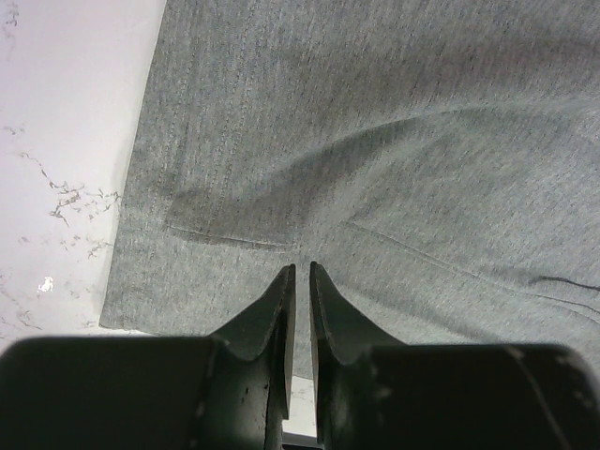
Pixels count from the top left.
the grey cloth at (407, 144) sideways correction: 0.049m right
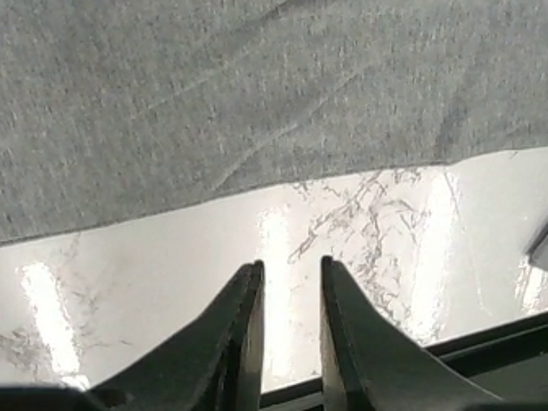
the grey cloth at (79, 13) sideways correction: 0.067m left
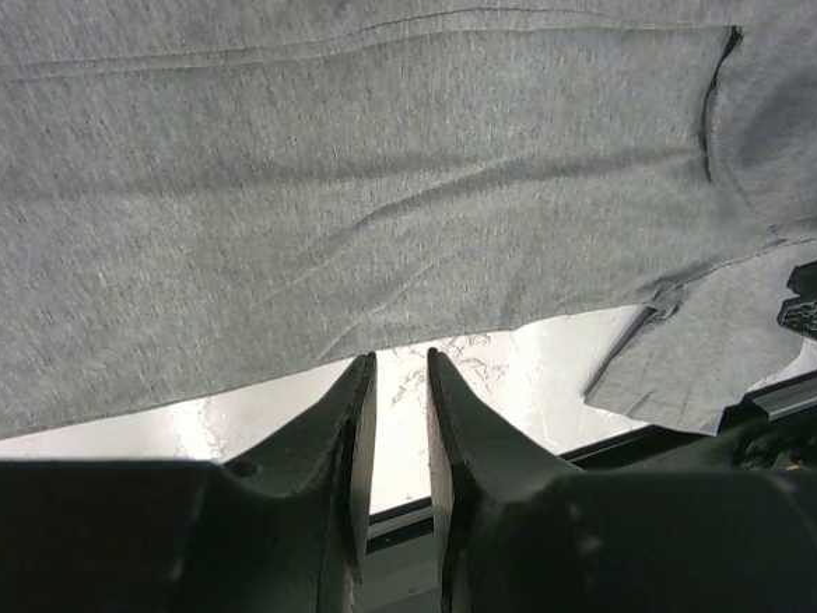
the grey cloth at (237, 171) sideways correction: 0.062m left
